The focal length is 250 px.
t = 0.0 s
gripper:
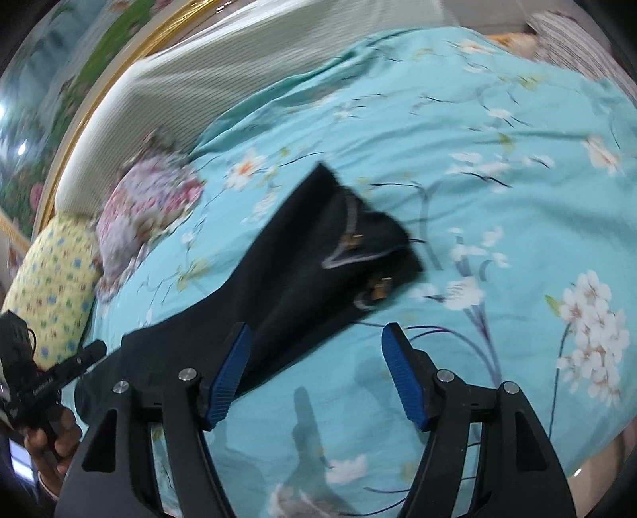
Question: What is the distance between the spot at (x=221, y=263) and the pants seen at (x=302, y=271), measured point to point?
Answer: 0.166 m

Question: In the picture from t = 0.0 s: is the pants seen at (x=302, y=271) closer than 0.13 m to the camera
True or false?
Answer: false

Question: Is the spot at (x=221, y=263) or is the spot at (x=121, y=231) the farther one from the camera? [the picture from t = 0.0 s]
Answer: the spot at (x=121, y=231)

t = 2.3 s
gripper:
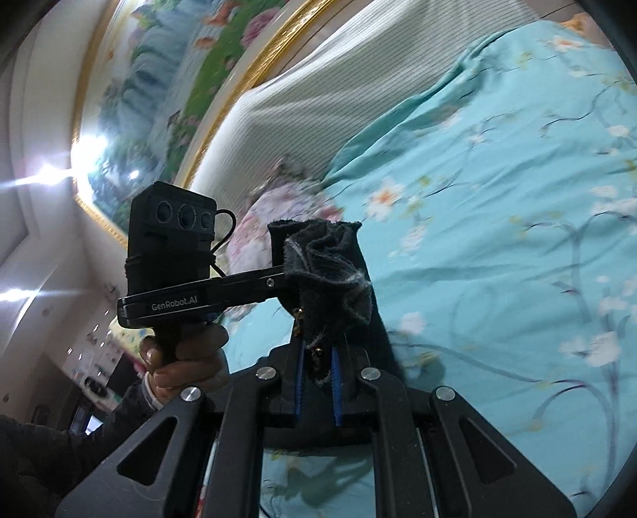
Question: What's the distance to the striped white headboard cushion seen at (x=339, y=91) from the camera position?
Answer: 0.484 m

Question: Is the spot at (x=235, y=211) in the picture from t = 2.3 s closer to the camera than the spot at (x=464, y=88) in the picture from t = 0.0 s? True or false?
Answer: false

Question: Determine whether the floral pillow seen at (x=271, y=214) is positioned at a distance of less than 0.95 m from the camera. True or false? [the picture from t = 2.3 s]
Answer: true

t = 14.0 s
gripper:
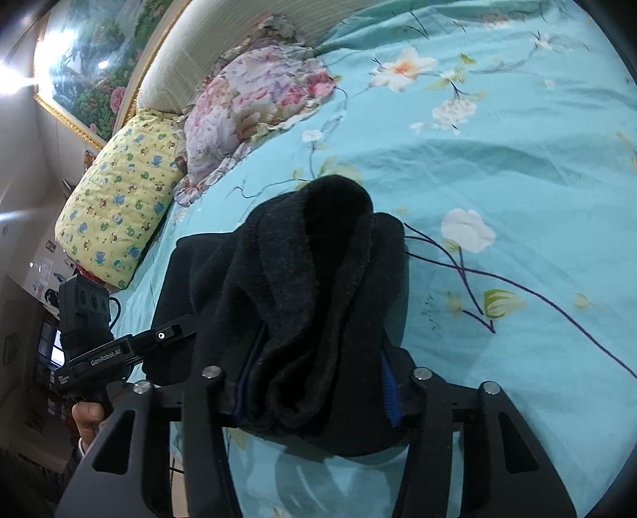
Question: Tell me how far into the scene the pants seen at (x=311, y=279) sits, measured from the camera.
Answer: 0.091 m

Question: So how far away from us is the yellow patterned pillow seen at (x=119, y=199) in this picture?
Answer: 0.489 m

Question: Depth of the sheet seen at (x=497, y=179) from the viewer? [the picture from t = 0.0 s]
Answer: 0.143 m

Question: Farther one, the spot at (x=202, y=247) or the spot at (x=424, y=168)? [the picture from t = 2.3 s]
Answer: the spot at (x=424, y=168)

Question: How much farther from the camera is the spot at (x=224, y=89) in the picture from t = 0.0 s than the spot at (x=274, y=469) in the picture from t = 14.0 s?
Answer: 0.324 m

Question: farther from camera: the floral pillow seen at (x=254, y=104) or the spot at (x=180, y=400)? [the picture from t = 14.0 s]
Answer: the floral pillow seen at (x=254, y=104)

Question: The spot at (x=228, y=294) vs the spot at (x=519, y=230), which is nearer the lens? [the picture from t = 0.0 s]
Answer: the spot at (x=519, y=230)

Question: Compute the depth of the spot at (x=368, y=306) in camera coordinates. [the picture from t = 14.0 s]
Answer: 0.099 m

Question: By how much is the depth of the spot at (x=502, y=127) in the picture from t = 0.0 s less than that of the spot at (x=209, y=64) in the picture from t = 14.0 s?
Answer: 0.240 m

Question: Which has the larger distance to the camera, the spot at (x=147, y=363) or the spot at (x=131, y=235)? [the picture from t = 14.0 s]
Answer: the spot at (x=131, y=235)

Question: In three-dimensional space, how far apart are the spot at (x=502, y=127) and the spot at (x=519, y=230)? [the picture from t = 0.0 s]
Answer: 0.135 m

